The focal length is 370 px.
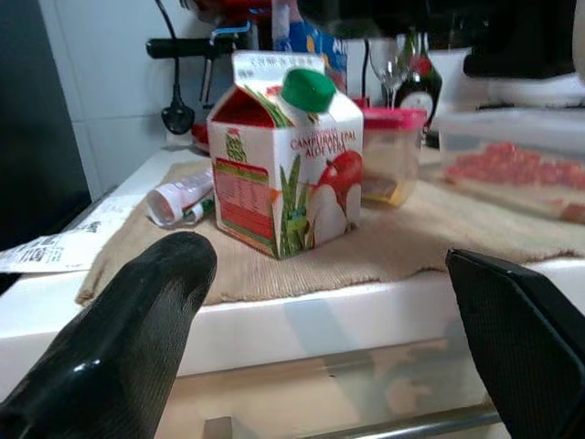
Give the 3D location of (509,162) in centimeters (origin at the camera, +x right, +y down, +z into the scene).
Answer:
(15.8, -4.2, 27.0)

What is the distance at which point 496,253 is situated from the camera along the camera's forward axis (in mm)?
202

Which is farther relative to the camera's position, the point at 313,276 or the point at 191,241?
the point at 313,276

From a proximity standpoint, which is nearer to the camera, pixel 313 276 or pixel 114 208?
pixel 313 276

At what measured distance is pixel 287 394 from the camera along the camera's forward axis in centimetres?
20.5

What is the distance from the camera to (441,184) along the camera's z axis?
1.062 feet

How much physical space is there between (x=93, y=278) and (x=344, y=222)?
0.460 ft

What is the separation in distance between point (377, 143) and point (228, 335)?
0.17 m

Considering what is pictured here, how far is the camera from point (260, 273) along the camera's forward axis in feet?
0.63

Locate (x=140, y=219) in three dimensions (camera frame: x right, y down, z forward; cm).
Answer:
(-10.8, 0.1, 25.9)

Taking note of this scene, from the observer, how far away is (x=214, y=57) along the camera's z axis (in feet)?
1.56

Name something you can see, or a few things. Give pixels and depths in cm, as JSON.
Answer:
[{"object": "carton", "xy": [284, 164], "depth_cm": 18.9}]

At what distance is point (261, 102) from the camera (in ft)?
0.62

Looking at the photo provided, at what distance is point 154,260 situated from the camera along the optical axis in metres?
0.08

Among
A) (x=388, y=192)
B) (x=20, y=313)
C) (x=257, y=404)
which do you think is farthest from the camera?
(x=388, y=192)

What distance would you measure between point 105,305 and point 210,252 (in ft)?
0.13

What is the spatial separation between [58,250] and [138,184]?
0.17 meters

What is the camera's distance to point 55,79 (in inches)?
21.27
